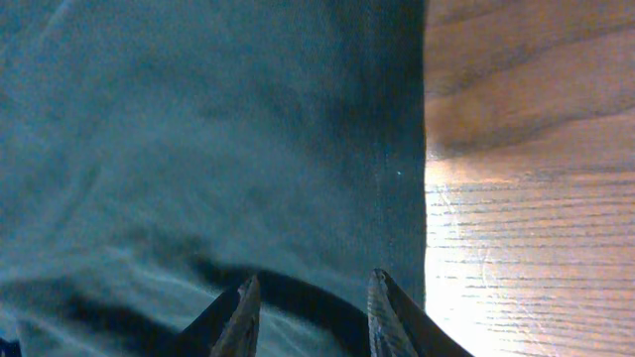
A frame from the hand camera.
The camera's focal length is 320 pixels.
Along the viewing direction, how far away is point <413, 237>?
It's 142 millimetres away.
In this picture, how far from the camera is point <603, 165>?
The camera is 110 millimetres from point <603, 165>.
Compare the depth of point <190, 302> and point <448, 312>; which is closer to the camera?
point <448, 312>
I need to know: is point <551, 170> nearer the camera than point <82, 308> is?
Yes.
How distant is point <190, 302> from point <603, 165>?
It's about 225 millimetres.
